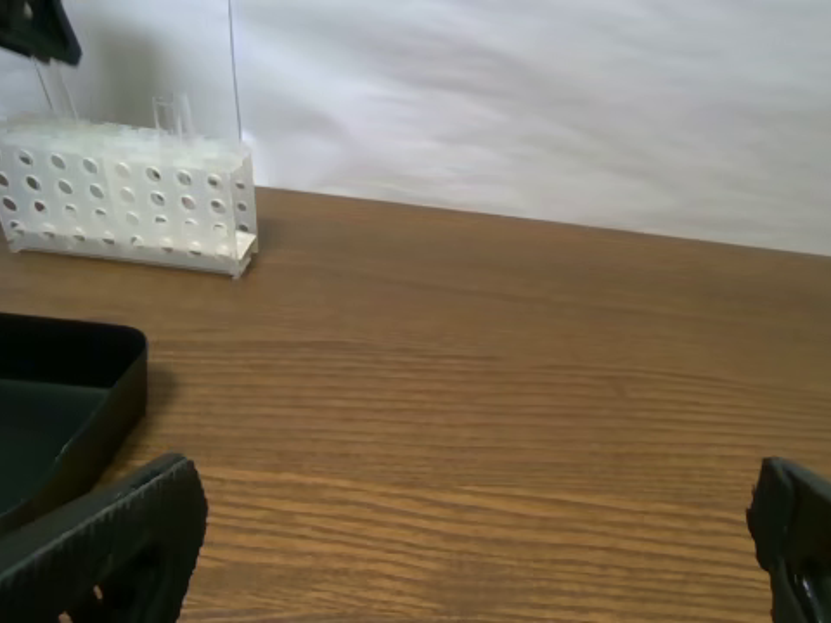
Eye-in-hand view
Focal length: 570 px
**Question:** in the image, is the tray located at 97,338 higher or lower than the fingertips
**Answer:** higher

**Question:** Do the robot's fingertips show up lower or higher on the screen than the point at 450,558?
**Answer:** higher

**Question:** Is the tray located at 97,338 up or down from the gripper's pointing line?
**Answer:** down

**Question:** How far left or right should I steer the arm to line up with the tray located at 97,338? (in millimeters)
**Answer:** left: 216 millimeters

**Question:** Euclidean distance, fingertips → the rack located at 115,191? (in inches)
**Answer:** around 17.0 inches

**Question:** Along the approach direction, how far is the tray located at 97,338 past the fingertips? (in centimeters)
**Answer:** around 19.6 centimeters

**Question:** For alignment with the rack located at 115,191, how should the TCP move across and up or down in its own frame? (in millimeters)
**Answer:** left: 272 millimeters, down: 41 millimeters

